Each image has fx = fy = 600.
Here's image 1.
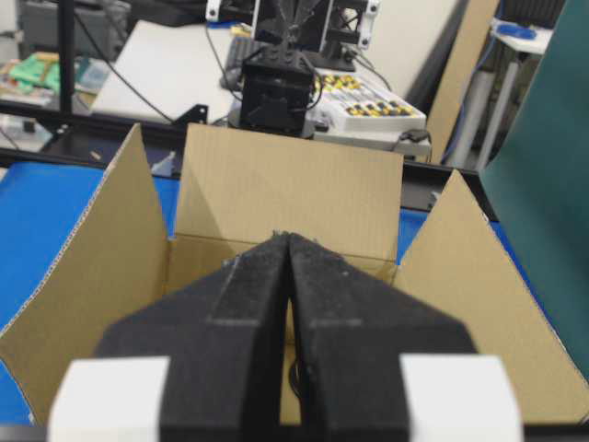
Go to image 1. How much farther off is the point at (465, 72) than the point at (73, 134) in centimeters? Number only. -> 213.8
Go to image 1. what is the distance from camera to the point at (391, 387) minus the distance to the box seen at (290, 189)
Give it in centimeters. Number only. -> -41.0
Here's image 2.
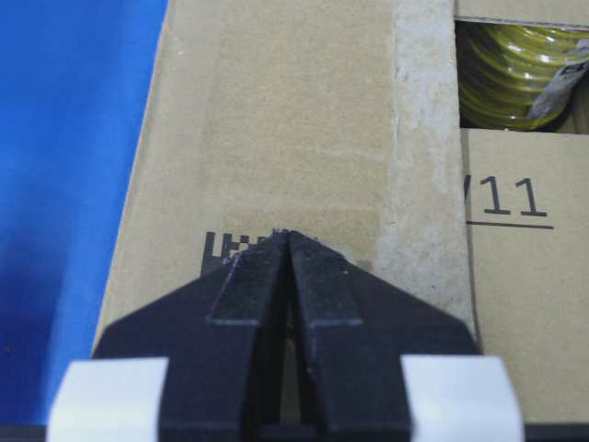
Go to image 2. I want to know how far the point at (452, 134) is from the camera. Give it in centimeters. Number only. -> 21.0
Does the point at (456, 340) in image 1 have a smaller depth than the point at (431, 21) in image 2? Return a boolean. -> True
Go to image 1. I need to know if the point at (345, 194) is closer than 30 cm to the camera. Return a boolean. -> False
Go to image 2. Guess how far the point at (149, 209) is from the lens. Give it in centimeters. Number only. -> 19.4
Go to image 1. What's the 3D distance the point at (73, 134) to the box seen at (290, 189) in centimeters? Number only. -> 51.2
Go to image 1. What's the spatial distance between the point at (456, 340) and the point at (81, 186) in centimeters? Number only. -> 71.5
